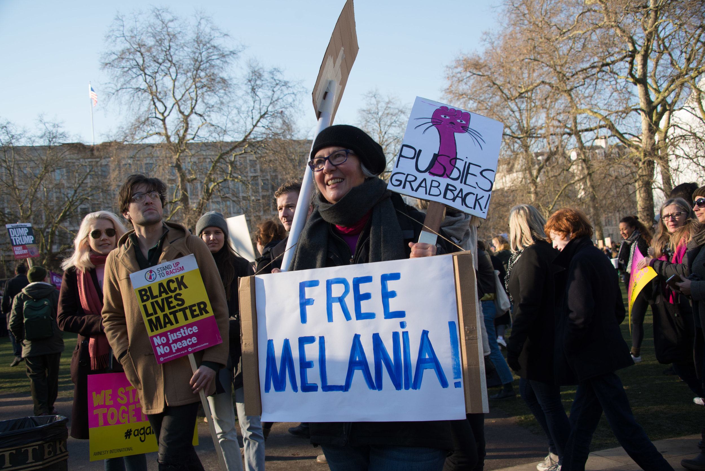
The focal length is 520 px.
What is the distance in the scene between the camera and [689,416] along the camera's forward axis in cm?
473

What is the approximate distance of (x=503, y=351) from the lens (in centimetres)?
880

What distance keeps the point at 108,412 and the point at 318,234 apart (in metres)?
2.04

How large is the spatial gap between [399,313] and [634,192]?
62.6ft

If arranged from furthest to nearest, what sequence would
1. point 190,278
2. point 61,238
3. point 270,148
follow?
point 61,238 > point 270,148 > point 190,278

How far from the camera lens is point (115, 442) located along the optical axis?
10.3 ft

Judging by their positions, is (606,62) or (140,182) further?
(606,62)

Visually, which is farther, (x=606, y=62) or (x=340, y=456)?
(x=606, y=62)

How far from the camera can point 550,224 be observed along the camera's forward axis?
381 centimetres

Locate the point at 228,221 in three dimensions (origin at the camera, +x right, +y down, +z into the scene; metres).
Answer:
(-1.49, -0.17, 6.27)

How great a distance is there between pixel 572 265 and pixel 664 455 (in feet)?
5.42

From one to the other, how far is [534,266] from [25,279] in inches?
433

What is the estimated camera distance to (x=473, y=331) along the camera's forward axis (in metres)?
1.66

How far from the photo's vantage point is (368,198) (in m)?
1.93

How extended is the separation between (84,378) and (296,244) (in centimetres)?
211

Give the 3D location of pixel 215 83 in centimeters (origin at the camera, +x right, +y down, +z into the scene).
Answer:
(-636, -708, 2423)

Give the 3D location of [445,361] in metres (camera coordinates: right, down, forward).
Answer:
(0.30, 0.41, 1.69)

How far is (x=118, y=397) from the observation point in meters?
3.19

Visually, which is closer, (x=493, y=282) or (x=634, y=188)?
(x=493, y=282)

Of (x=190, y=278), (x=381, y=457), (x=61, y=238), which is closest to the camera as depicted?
(x=381, y=457)

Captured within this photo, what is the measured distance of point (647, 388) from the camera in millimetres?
5801

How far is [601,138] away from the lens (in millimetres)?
18859

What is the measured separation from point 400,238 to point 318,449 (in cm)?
336
